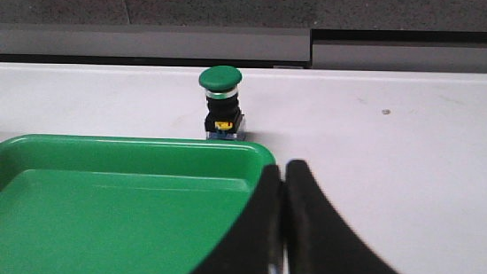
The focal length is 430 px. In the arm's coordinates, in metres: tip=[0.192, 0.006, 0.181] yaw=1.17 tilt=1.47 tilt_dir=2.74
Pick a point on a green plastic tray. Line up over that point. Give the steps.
Green plastic tray: at (109, 217)
Going straight down, the gripper lands: below the image
Offset right in the image ≈ -0.142 m
Offset up in the image ≈ 0.168 m
Image right, in the arm's axes = (cos(yaw), sin(yaw)) = (cos(1.17), sin(1.17)) = (0.390, 0.921)
Image up, in the arm's axes = (-sin(yaw), cos(yaw)) = (-0.921, 0.390)
Move = offset right × image right + offset up × image up = -0.142 × (0.390, 0.921) + 0.168 × (-0.921, 0.390) = (-0.210, -0.065) m
Goal = tip + move = (0.192, 0.006) + (-0.210, -0.065) = (-0.018, -0.059) m
Distance to move = √((-0.210)² + (-0.065)²) = 0.220 m
Lined up already (within 0.02 m)? 0.220 ≥ 0.02, so no
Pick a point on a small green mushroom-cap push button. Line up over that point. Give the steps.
Small green mushroom-cap push button: at (219, 78)
Going straight down, the gripper lands: below the image
Offset right in the image ≈ -0.061 m
Offset up in the image ≈ 0.252 m
Image right, in the arm's axes = (cos(yaw), sin(yaw)) = (cos(1.17), sin(1.17)) = (0.390, 0.921)
Image up, in the arm's axes = (-sin(yaw), cos(yaw)) = (-0.921, 0.390)
Move = offset right × image right + offset up × image up = -0.061 × (0.390, 0.921) + 0.252 × (-0.921, 0.390) = (-0.256, 0.042) m
Goal = tip + move = (0.192, 0.006) + (-0.256, 0.042) = (-0.064, 0.048) m
Distance to move = √((-0.256)² + 0.042²) = 0.259 m
Lined up already (within 0.02 m)? 0.259 ≥ 0.02, so no
